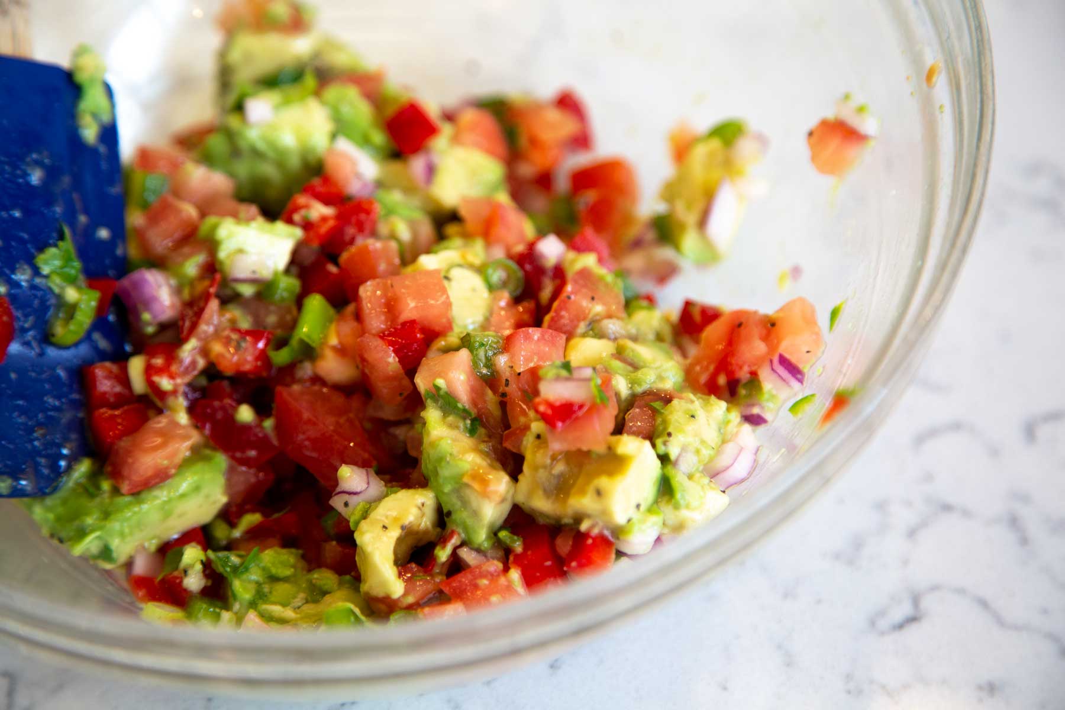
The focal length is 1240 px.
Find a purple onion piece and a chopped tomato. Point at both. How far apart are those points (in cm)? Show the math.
Purple onion piece: pixel (149, 297), depth ≈ 23.7 cm
Chopped tomato: pixel (319, 430), depth ≈ 22.3 cm
Gap in the image plane ≈ 4.3 cm
Depth gap = 23.7 - 22.3 = 1.4 cm
Distance = √(gap in the image plane² + depth gap²) = √(4.3² + 1.4²) = 4.5 cm
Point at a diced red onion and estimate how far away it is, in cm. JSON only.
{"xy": [722, 216], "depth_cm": 26.9}
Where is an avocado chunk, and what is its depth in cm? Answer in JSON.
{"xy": [129, 515], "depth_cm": 21.7}
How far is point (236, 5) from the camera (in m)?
0.30
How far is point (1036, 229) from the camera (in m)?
0.28
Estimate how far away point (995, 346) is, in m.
0.26
